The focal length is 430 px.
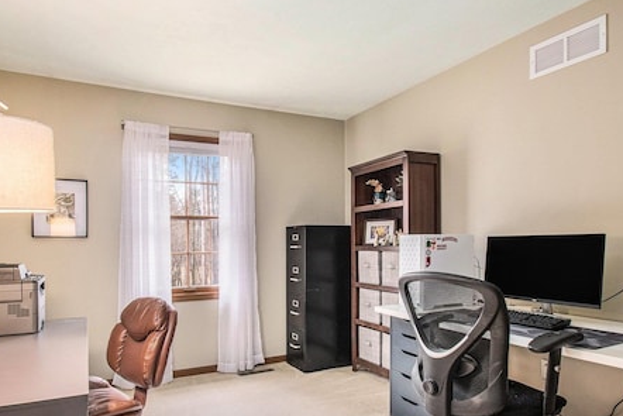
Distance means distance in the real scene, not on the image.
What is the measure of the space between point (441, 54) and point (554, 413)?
8.11 feet

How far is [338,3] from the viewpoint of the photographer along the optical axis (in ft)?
8.35

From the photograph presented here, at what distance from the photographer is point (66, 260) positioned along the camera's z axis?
10.9 ft

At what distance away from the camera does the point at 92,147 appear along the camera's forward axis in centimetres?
350

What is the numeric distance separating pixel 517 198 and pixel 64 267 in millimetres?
3457

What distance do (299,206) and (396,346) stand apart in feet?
6.43

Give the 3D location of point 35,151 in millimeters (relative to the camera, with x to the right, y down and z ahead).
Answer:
(-1013, -206, 1511)

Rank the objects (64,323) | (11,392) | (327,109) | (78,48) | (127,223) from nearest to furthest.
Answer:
(11,392), (64,323), (78,48), (127,223), (327,109)

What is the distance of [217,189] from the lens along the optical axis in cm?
409

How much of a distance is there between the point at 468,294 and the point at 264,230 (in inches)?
107

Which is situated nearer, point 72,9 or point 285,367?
point 72,9

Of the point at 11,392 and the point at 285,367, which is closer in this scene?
the point at 11,392

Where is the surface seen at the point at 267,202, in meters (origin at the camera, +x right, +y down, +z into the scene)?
(-0.46, -0.05, 4.29)

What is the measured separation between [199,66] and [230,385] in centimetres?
260

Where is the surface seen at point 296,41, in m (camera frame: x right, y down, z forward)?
(-0.11, -1.13, 2.99)

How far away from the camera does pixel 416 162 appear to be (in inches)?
139

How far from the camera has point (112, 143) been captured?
3581 mm

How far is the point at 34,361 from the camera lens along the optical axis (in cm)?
149

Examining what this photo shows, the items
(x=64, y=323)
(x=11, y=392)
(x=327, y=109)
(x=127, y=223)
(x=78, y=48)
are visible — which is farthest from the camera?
(x=327, y=109)

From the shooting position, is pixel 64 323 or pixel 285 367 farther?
pixel 285 367

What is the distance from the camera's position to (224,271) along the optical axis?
12.9 ft

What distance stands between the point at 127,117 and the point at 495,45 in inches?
116

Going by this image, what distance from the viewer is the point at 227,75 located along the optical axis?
3.49 metres
